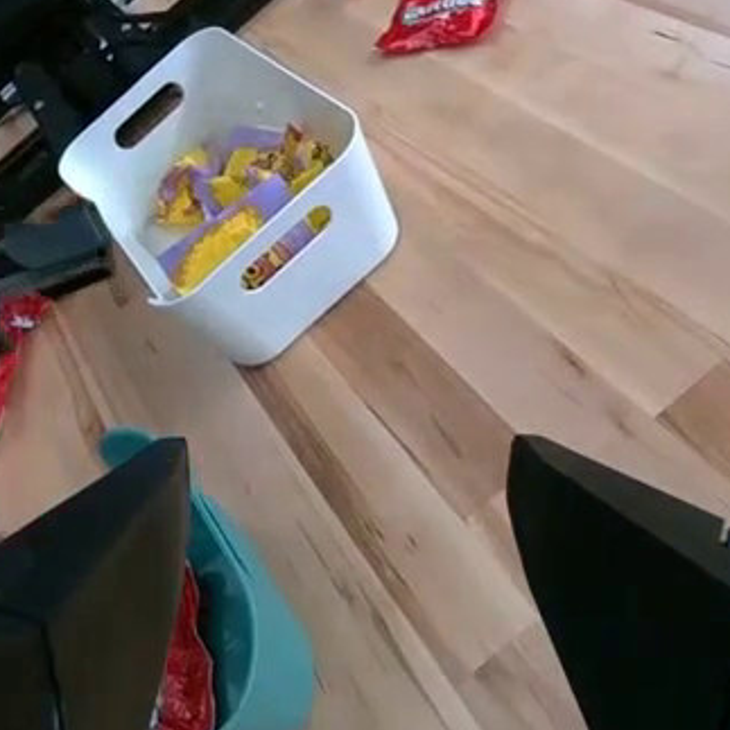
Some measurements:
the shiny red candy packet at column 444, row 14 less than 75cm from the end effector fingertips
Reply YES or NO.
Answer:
YES
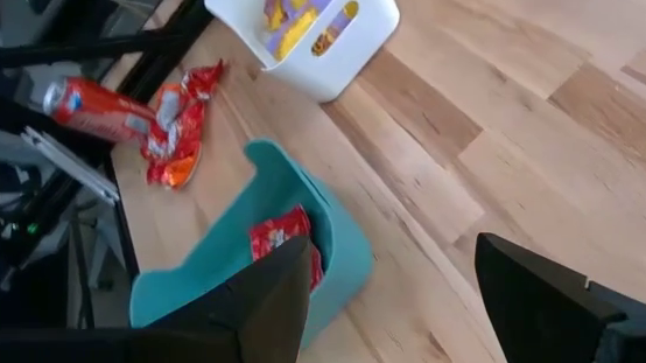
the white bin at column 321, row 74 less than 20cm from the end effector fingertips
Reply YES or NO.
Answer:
NO
